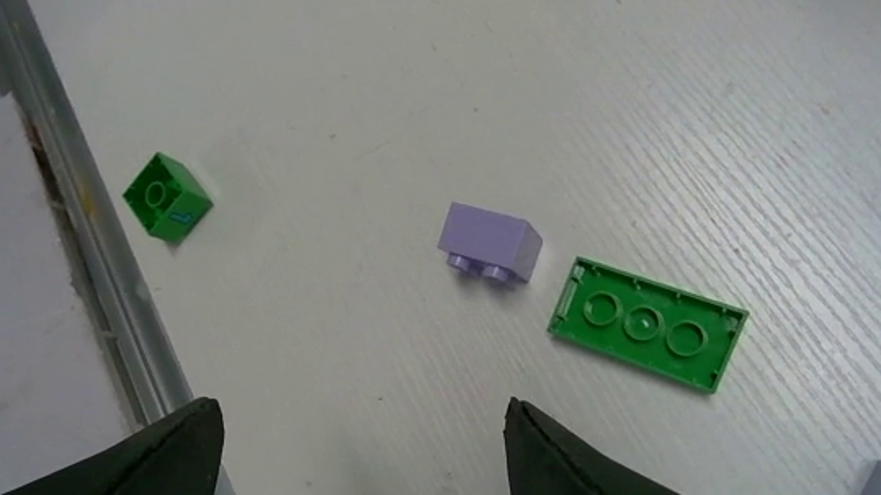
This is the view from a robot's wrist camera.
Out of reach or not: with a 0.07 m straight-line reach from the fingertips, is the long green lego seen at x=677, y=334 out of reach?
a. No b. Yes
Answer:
b. Yes
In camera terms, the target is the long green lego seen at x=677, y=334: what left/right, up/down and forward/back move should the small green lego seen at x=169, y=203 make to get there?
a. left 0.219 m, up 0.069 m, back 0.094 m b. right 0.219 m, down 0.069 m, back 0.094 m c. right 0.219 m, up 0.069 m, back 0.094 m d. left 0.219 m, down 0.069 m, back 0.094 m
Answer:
b. right 0.219 m, down 0.069 m, back 0.094 m
